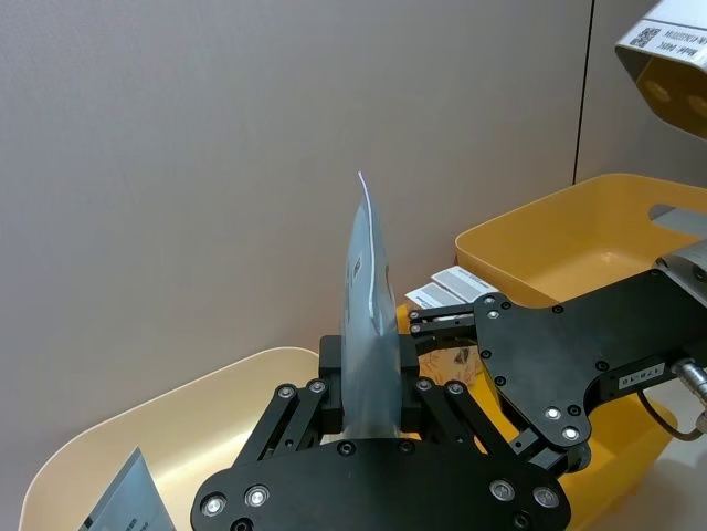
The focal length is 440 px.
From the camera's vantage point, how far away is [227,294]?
15.14 inches

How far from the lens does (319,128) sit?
36.7cm

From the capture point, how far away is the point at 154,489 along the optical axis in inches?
8.76

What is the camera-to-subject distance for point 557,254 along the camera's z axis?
587 mm

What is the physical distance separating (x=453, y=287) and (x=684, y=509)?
24.1cm

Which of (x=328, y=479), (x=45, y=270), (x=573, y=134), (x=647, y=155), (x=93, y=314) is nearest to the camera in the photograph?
(x=328, y=479)

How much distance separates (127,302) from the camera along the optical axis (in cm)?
34.5

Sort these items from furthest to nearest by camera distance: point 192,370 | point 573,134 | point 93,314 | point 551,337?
point 573,134, point 192,370, point 93,314, point 551,337

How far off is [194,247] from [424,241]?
0.791ft

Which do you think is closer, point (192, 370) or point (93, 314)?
point (93, 314)

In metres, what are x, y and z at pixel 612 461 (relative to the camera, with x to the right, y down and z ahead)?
(0.172, 0.128, 0.284)

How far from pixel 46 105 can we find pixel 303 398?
10.30 inches

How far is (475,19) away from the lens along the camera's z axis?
40.1 cm

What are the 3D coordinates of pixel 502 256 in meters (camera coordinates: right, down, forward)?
(0.184, -0.014, 0.534)

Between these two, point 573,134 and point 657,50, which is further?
point 573,134

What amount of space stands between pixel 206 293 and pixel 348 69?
0.736 feet

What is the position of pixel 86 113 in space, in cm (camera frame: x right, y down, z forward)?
(-17.6, -10.2, 28.4)

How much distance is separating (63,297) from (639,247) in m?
0.659

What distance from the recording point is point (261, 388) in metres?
0.428

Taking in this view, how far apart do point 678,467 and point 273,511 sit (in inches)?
15.11

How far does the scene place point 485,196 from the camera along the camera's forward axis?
0.497 meters

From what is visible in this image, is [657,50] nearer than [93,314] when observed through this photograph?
Yes

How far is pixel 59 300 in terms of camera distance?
12.57 inches
